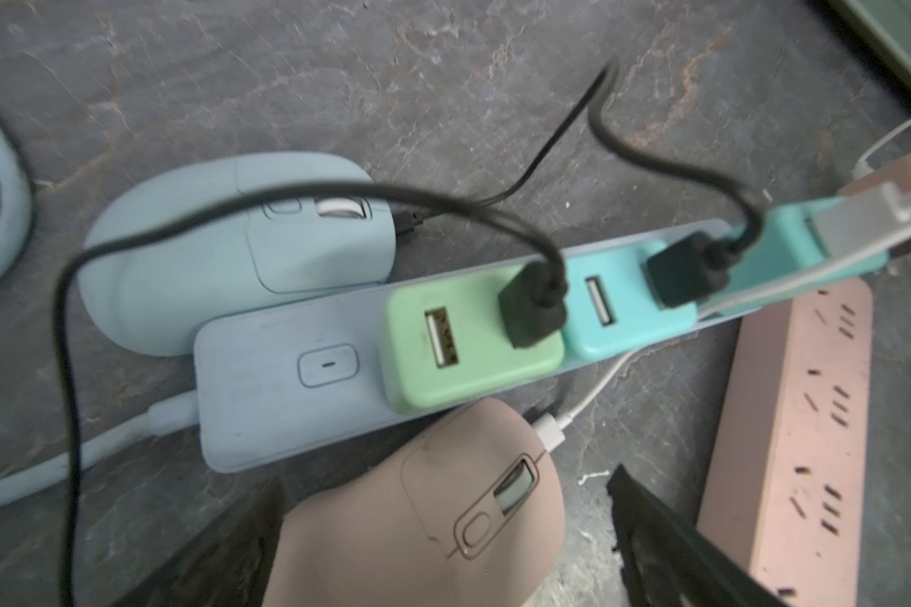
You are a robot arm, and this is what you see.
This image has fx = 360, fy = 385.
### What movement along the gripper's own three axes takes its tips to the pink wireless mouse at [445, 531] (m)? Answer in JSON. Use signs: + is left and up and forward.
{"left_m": 0.000, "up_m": -0.015, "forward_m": 0.000}

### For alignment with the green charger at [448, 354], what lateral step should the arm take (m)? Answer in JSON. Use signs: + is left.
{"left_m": -0.001}

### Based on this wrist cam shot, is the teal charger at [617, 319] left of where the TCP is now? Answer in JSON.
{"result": false}

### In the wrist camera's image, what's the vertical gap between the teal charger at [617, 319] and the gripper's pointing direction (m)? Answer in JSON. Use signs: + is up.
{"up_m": 0.043}

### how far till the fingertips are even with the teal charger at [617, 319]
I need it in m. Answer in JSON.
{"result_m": 0.014}

